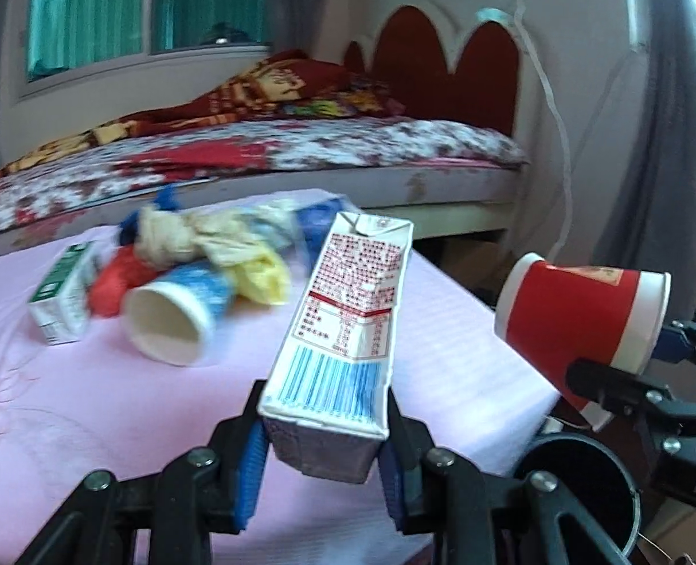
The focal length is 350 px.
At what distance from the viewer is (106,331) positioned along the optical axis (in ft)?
0.902

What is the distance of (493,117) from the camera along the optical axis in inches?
40.69

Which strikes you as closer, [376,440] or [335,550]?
[376,440]

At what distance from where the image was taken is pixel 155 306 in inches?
9.20

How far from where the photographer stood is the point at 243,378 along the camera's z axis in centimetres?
24.2

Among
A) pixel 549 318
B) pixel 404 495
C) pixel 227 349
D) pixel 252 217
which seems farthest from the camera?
pixel 252 217

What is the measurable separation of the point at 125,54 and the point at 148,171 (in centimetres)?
168.7

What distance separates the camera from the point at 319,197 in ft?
1.980

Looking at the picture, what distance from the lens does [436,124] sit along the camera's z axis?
35.17 inches

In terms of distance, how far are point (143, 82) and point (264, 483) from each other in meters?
2.160

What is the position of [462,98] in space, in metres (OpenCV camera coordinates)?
(0.437, -0.687, 1.137)

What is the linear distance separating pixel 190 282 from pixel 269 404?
18.5 cm

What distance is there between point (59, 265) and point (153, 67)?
1.915 metres

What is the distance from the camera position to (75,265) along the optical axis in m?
0.283

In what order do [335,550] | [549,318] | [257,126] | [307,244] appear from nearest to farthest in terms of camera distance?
[549,318]
[335,550]
[307,244]
[257,126]

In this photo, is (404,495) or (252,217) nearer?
(404,495)

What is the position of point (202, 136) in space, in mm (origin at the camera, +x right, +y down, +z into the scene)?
(-410, -428, 885)

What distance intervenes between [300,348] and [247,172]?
0.618 meters

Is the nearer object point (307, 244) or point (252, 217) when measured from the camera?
point (307, 244)

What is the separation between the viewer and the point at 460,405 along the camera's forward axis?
22.6 cm

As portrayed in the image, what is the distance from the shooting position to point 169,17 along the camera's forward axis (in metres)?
1.474

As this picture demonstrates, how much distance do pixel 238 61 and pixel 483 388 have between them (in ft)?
7.150

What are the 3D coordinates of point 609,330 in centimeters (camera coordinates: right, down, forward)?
(11.4, 1.9, 12.0)
